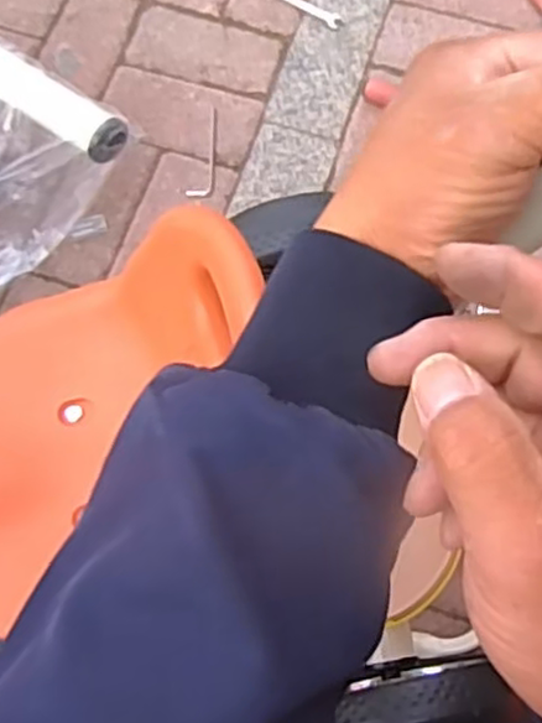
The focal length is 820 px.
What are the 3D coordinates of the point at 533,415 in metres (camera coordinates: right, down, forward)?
(0.083, 0.017, 0.255)

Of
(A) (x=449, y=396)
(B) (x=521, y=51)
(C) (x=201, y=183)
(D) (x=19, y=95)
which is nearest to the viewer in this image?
(A) (x=449, y=396)

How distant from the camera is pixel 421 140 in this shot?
10.49 inches

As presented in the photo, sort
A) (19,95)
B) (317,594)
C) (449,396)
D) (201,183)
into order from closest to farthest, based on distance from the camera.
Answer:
(449,396) → (317,594) → (19,95) → (201,183)

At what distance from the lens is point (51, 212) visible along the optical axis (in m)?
0.932

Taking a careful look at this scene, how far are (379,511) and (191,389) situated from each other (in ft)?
0.240

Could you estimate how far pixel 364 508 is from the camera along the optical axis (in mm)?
261

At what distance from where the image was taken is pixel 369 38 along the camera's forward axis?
1.012 metres

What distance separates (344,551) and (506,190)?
0.127 meters

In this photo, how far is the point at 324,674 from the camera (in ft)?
0.838

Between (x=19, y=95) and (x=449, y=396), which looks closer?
(x=449, y=396)

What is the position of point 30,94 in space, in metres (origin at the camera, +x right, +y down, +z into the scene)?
(-0.246, -0.273, 0.861)

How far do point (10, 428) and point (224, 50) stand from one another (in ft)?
2.091

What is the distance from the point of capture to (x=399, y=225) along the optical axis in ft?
0.893

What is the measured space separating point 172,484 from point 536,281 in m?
0.125

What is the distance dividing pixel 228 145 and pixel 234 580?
0.814 meters

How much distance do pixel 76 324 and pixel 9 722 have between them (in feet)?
1.136

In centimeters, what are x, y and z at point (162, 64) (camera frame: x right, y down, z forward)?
(-13.2, -36.3, 101.9)

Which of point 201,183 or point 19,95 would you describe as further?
point 201,183

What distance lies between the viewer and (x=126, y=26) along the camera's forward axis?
1.036 metres

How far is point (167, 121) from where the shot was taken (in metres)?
0.997

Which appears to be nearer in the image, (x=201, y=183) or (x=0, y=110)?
(x=0, y=110)

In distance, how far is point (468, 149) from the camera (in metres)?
0.255
